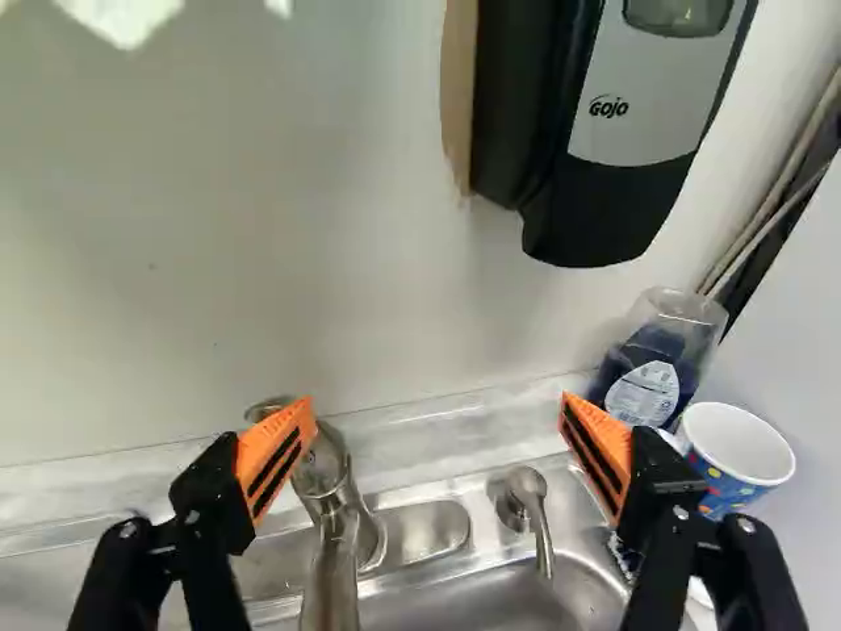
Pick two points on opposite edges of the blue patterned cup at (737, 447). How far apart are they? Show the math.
True size ≈ 8.8 cm
Opposite edges: (724, 404), (753, 501)
Size in the image = √((753 - 724)² + (501 - 404)²) = 101 px
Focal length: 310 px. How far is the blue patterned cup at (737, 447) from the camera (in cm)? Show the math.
Distance = focal length · true size / size in the image = 310 · 8.8 / 101 = 27.0 cm
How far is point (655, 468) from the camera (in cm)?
11.3
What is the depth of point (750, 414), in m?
0.302
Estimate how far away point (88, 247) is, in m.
0.214
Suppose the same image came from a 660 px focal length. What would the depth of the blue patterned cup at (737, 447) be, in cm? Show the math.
Distance = focal length · true size / size in the image = 660 · 8.8 / 101 = 57.5 cm
